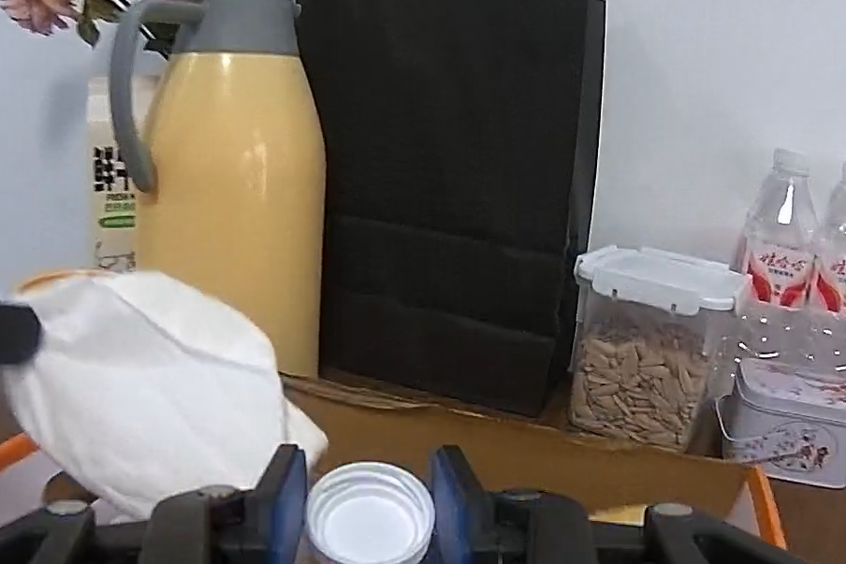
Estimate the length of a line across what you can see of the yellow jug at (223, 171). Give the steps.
Real size ≈ 13.1 cm
Edges: (135, 186), (324, 154)
Size in the image = √((324 - 135)² + (186 - 154)²) = 192 px
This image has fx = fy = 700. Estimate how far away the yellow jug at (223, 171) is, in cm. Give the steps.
Distance from the camera = focal length × real size / size in the image = 700 × 13.1 / 192 = 47.8 cm
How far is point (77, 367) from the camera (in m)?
0.193
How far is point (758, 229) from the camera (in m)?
0.491
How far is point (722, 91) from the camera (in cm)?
50.4
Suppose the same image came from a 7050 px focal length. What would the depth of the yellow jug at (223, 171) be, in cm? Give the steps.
Distance from the camera = focal length × real size / size in the image = 7050 × 13.1 / 192 = 481.0 cm
